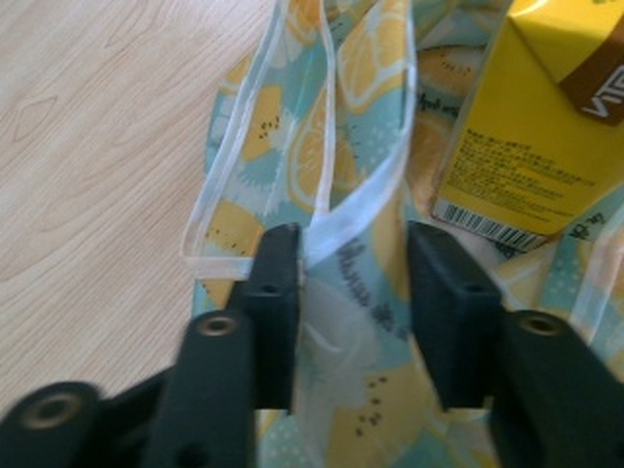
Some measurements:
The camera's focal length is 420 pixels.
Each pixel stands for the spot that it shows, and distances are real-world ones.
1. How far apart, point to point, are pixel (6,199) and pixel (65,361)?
88mm
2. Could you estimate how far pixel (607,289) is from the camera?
127mm
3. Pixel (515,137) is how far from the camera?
100mm
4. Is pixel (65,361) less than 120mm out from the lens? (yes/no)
No
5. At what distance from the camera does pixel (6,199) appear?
204mm
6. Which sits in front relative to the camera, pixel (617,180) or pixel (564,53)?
Pixel (564,53)
